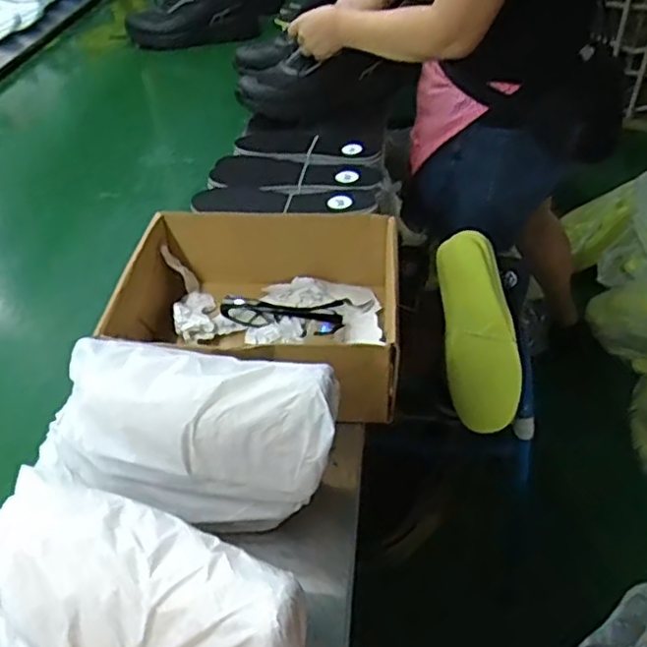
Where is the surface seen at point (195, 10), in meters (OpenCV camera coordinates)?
(-0.275, -0.671, 1.437)

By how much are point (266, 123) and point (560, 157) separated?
47.2cm

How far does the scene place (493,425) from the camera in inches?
35.10

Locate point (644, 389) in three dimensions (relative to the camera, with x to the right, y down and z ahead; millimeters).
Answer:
(696, 144, 1455)

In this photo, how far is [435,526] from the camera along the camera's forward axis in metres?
1.45

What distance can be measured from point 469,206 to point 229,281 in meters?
0.49

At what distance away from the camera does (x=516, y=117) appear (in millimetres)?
986

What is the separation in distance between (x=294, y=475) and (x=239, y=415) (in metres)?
0.06

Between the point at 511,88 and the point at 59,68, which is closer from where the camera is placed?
the point at 511,88

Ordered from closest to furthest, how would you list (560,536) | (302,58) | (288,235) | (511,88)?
(288,235) < (511,88) < (302,58) < (560,536)

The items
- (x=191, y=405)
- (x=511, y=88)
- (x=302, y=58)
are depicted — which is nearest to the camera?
(x=191, y=405)

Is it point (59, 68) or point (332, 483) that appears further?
point (59, 68)

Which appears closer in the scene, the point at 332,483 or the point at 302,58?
the point at 332,483

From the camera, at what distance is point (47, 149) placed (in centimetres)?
114.5

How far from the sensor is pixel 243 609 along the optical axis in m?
0.37

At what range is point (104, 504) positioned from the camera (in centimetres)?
43.1

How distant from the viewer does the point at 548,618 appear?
4.584ft

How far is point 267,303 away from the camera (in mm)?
748

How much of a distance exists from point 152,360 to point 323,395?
0.14 metres

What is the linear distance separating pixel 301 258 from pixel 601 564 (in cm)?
106.7

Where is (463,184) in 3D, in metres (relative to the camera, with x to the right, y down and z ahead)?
(0.227, -0.225, 1.087)

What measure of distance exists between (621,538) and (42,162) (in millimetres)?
1347

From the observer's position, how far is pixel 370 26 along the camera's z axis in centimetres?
96.4
